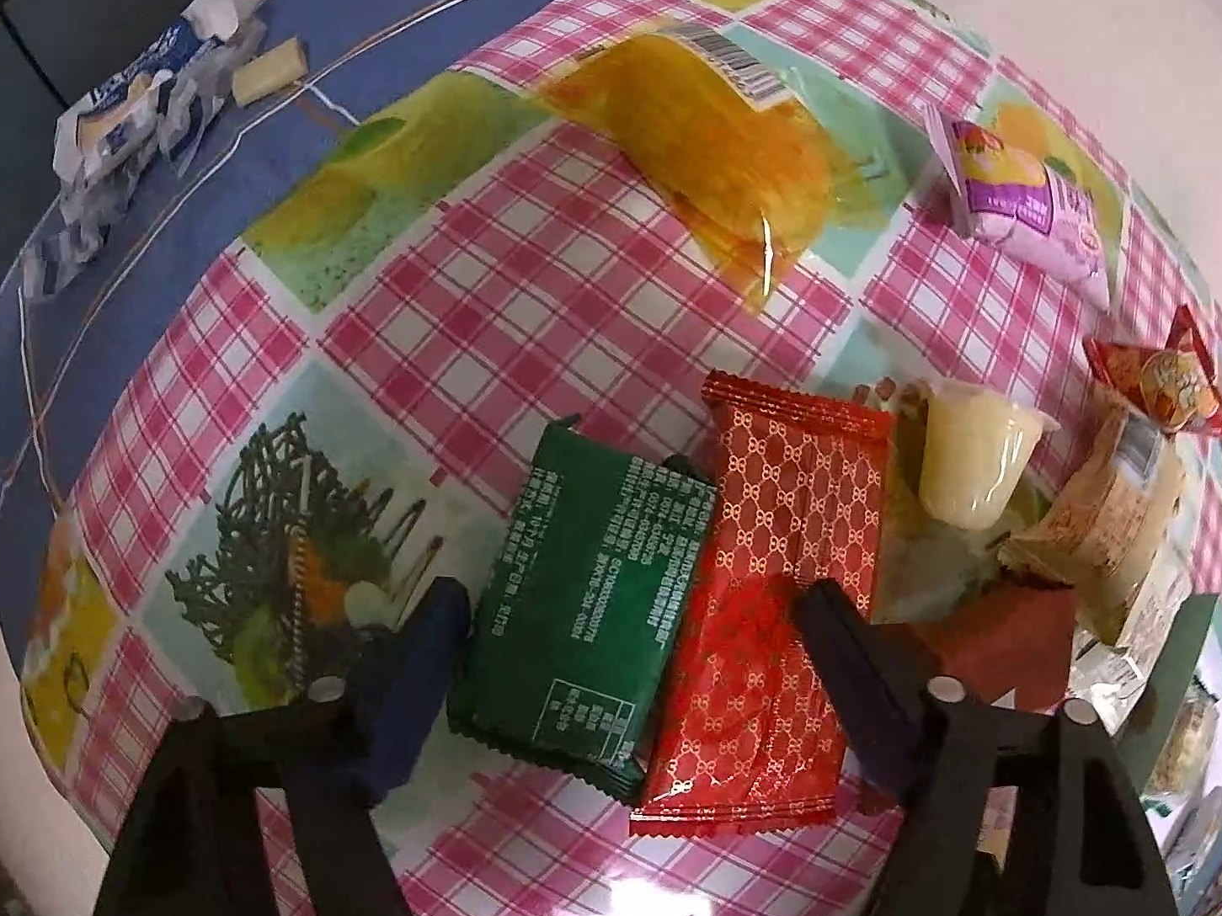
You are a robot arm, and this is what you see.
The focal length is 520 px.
Question: Determine the physical width of the green packet seen at column 589, row 583.
Answer: Around 0.04 m, I'd say.

Question: What's the range from the camera to the red packet seen at column 748, row 753?
Answer: Somewhere near 0.11 m.

Question: Tell me how far into the scene the green packet seen at column 589, row 583 sits, measured from the camera.
Answer: Around 0.10 m.

